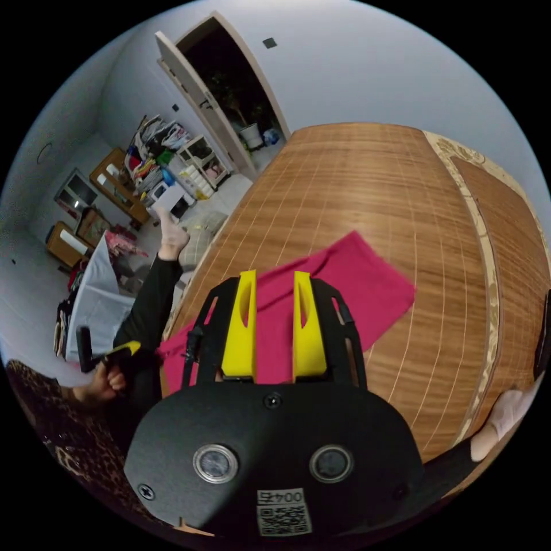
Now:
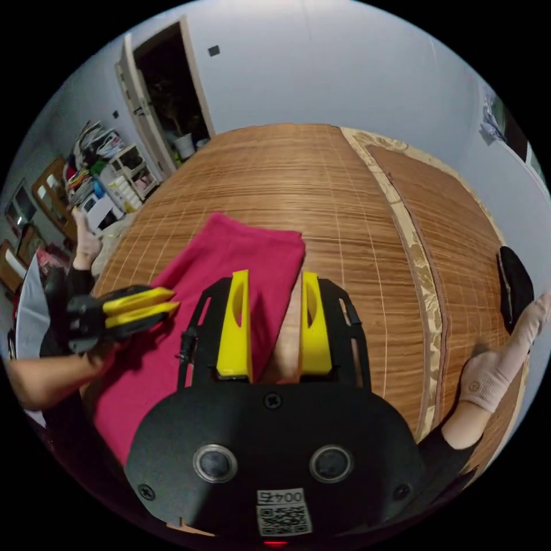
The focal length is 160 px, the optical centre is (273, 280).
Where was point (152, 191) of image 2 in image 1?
[223, 180]
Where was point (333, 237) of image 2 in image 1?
[439, 269]
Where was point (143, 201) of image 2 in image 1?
[215, 190]
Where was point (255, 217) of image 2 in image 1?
[374, 238]
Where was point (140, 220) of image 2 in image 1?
[241, 218]
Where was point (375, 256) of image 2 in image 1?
[465, 292]
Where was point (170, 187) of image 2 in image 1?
[267, 187]
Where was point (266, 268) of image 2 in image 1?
[389, 293]
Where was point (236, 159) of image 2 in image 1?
[333, 162]
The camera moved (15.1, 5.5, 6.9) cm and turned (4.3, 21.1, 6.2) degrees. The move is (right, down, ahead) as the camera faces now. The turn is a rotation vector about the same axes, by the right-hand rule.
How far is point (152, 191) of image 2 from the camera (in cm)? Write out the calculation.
In image 1: (223, 180)
Lens distortion: too large to triangulate
Depth by eye ≈ 205.5 cm
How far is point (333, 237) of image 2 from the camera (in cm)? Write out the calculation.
In image 1: (439, 269)
Lens distortion: too large to triangulate
Depth by eye ≈ 33.2 cm
